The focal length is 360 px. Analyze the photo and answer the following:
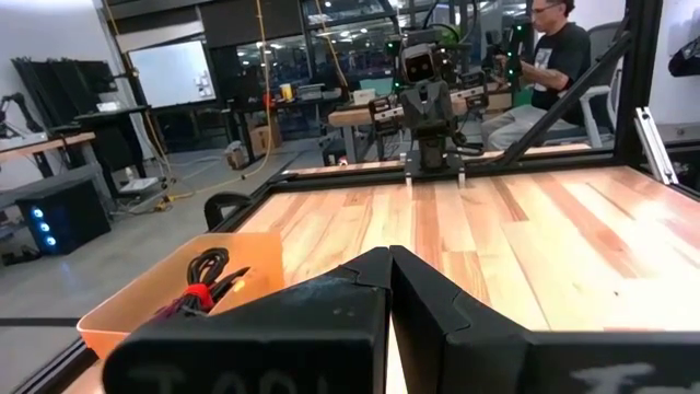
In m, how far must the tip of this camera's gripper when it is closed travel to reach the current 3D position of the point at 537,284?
0.342

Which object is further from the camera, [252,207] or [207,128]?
[207,128]

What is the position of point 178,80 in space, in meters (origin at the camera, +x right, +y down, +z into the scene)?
(-2.163, -1.488, 4.359)

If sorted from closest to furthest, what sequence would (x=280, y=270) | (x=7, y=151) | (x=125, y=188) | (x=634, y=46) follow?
(x=280, y=270) < (x=634, y=46) < (x=7, y=151) < (x=125, y=188)

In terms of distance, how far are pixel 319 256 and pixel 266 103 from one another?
13.666 feet

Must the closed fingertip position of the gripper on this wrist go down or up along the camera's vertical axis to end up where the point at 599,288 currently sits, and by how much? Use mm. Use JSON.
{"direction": "down", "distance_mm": 72}

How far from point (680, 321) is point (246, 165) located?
476.1cm

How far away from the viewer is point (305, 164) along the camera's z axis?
403.2cm

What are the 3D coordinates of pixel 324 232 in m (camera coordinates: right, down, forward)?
(-0.048, 0.052, 0.586)

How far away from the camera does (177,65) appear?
4309 millimetres

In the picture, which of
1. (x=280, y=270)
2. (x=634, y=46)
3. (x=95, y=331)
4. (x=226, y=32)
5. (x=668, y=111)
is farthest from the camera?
(x=226, y=32)

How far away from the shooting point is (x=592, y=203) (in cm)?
54.7

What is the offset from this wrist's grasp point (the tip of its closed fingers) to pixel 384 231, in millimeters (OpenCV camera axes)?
(38, 29, 445)

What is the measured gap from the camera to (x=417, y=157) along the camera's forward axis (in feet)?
2.760

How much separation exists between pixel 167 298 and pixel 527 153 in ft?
2.397

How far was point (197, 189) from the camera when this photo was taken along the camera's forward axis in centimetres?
411.8

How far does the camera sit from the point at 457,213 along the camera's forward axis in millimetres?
578

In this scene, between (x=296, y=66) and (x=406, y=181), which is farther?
(x=296, y=66)

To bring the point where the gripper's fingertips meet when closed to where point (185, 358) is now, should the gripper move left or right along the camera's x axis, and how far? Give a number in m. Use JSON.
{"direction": "left", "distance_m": 0.027}

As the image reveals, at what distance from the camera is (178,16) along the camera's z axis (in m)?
4.490

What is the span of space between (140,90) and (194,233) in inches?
98.76

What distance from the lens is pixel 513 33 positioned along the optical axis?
1871mm

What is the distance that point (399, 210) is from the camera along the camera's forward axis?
2.053ft

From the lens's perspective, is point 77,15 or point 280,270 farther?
point 77,15

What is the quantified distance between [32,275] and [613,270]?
3610mm

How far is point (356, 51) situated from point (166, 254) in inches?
126.90

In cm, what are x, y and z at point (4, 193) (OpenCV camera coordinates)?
(-283.1, -6.1, 285.2)
